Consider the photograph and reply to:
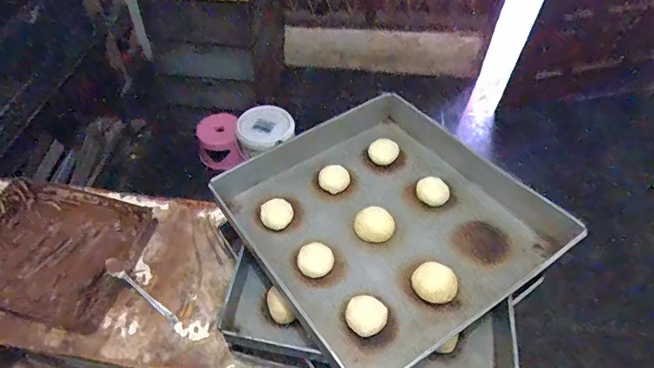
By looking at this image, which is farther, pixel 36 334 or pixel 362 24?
pixel 362 24

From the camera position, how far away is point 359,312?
0.578 meters

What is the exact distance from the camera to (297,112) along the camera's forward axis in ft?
7.663

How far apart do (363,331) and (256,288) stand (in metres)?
0.185

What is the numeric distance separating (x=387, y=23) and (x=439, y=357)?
75.19 inches

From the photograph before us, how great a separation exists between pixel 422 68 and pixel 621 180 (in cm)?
109.1

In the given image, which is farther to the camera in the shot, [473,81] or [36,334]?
[473,81]

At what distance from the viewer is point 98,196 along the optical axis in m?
0.878

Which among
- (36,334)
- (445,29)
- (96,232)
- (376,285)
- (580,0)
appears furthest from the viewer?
(445,29)

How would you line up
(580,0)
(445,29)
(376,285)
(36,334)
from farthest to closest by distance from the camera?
(445,29) > (580,0) > (36,334) > (376,285)

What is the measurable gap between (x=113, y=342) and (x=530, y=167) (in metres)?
2.231

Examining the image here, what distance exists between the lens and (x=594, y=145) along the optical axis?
2249mm

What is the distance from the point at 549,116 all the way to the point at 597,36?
38.8cm

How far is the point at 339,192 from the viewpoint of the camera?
73.1 centimetres

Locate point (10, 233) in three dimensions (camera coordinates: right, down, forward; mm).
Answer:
(-704, 109, 838)

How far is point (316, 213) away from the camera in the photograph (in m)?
0.698

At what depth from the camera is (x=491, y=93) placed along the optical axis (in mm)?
2300

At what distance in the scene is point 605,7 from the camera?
79.51 inches

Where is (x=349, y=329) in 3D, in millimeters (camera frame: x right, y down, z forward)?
(30, 204, 575)

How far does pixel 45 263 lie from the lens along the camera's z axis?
0.773m

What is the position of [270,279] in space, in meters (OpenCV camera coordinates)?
(-0.091, 0.155, 0.650)

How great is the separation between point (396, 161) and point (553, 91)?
179.5 centimetres

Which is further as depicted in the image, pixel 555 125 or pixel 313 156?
pixel 555 125
